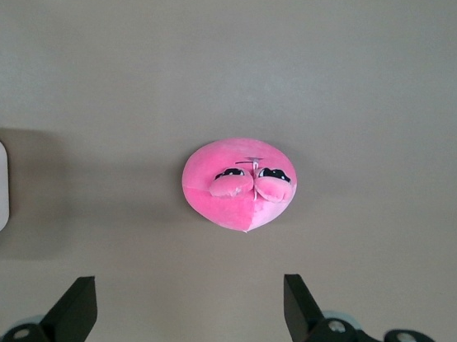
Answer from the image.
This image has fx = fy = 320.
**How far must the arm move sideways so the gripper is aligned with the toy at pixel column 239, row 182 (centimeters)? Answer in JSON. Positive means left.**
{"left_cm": -5.0}

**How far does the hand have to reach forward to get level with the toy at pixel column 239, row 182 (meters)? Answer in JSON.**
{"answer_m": 0.254}

